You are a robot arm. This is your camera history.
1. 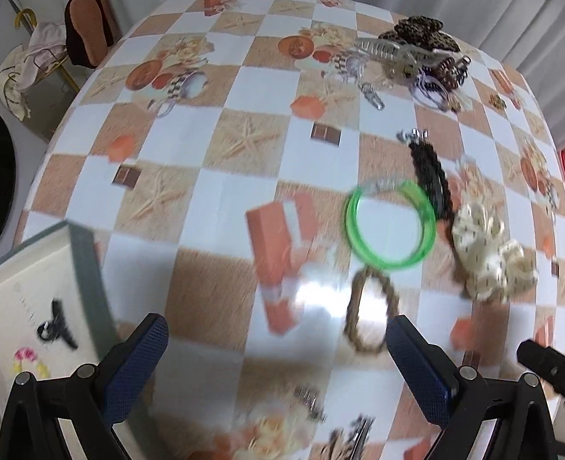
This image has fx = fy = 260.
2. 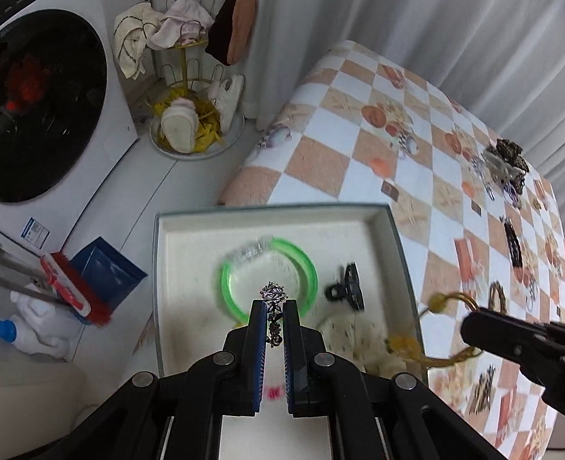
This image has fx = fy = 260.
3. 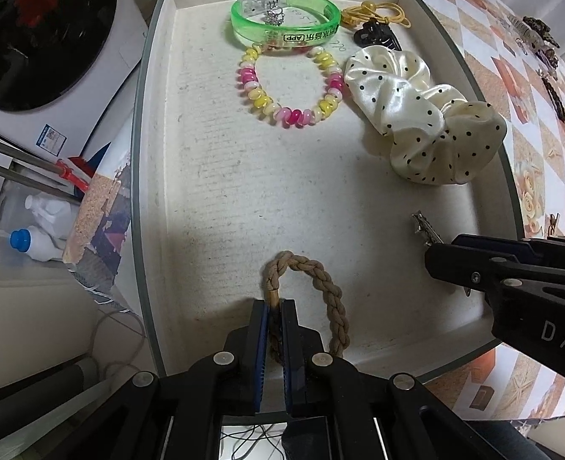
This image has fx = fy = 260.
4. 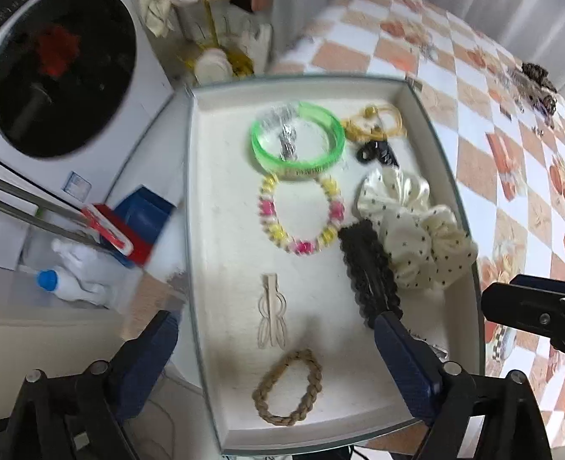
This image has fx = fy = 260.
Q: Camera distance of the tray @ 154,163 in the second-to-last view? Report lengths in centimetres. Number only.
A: 12.2
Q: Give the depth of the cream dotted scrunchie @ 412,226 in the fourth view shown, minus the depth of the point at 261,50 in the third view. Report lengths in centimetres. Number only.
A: 2.8
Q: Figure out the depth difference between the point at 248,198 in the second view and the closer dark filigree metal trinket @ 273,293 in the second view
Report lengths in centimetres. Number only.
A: 12.4
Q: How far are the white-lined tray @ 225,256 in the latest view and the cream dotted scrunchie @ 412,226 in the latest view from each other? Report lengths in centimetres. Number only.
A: 13.9
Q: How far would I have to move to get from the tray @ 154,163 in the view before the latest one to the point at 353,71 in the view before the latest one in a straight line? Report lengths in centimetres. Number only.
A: 12.4
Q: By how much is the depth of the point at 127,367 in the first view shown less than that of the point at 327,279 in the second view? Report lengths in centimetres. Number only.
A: 16.1
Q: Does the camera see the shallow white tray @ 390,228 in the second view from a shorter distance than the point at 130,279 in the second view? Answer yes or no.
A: yes
